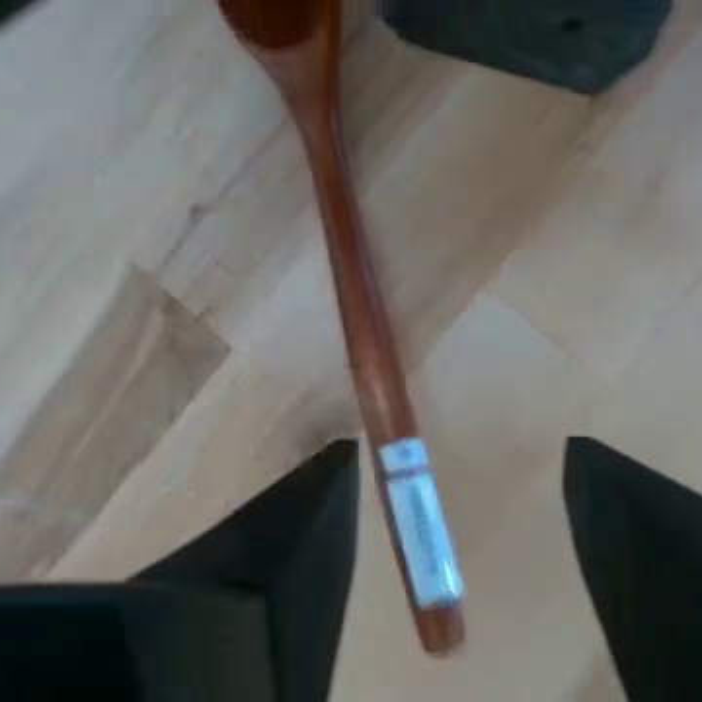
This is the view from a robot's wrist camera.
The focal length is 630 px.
how much left or right till im lined up with the reddish-brown spoon at <359, 311>
a: 2.4 centimetres right
b: 2.4 centimetres left
=> b
Tell me the along-axis distance from the gripper's tips to the reddish-brown spoon at <359, 311>.
a: 6.9 centimetres
b: 3.4 centimetres
=> a
Please report the up or down distance, in the wrist camera image, between the gripper's pointing line and the reddish-brown spoon at <359, 311>. Give it in centimetres.
=> 0.8 centimetres up
